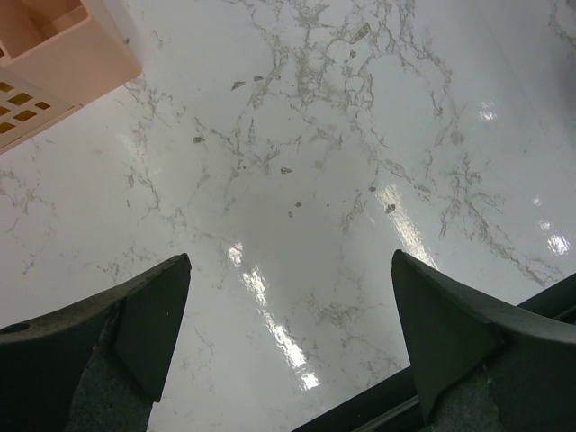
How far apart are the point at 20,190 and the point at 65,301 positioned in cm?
11.0

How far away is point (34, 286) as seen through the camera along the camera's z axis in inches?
12.61

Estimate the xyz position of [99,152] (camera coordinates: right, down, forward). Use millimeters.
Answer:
(-179, -60, 324)

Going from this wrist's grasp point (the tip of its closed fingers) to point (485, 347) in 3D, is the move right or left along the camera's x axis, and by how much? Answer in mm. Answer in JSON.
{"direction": "right", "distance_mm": 44}

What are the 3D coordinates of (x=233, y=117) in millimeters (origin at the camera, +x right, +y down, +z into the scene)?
(-55, -93, 328)

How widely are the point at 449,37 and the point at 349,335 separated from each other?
29.8cm

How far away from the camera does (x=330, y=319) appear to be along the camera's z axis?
0.33 m

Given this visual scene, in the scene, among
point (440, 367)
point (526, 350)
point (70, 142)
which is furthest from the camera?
point (70, 142)

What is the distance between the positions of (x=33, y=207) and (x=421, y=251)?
36.2cm

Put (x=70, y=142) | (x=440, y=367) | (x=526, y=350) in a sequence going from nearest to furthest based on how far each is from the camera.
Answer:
1. (x=526, y=350)
2. (x=440, y=367)
3. (x=70, y=142)

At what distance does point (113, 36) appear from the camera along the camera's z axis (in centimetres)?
27.1

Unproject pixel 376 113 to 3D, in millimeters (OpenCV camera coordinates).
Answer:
(79, -97, 331)

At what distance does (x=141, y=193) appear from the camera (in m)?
0.32

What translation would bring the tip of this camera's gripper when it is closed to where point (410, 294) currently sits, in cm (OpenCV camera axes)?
(4.3, 0.9, -2.5)

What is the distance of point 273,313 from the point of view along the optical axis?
1.071 ft

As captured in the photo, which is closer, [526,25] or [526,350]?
[526,350]

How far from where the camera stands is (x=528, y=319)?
3.05 inches

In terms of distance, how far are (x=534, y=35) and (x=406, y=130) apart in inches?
6.17

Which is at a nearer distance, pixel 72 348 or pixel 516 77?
pixel 72 348

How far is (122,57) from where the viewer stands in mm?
290

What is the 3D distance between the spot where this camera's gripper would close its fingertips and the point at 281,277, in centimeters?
18.2

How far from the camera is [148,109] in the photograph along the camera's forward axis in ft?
1.07

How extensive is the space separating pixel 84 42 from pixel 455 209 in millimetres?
337

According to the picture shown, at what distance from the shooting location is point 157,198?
32.5 cm

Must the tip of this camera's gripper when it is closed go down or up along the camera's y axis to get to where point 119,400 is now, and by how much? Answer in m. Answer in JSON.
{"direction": "down", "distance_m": 0.028}

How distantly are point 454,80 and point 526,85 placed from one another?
71 millimetres

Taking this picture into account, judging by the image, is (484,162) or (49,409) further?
(484,162)
